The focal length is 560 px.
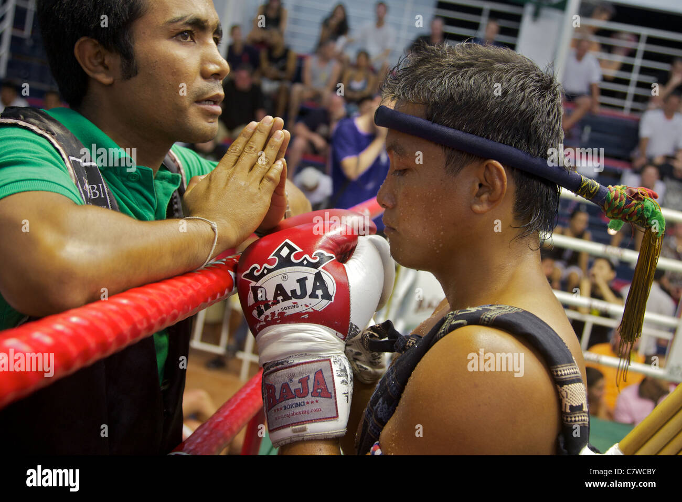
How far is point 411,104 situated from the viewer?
1245mm

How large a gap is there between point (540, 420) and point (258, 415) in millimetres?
1014

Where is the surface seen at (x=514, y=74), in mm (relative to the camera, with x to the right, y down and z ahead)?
(380, -386, 1219)

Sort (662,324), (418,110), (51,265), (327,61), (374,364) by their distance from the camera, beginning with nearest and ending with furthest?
(51,265)
(418,110)
(374,364)
(662,324)
(327,61)

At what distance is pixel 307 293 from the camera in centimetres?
113

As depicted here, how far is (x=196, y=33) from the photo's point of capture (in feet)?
5.01

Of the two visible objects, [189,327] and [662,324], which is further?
[662,324]

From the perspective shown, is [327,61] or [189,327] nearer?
[189,327]

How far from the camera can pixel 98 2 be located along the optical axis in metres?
1.42

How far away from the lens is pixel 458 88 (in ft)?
3.92

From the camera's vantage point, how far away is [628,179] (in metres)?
7.45

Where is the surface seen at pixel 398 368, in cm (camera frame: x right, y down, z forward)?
(12, 25, 116)

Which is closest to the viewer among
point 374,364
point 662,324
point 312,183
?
point 374,364

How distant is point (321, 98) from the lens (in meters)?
7.73

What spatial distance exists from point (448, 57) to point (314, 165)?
5996 millimetres

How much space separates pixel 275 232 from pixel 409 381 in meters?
0.47

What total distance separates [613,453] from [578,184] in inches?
22.7

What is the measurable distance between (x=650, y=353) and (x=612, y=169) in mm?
4086

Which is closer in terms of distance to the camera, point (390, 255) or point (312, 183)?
point (390, 255)

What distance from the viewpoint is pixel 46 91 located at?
786 centimetres

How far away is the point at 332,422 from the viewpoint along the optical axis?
1069 millimetres

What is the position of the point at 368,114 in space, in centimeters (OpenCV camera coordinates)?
(23, -113, 464)

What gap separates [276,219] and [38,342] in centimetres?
85
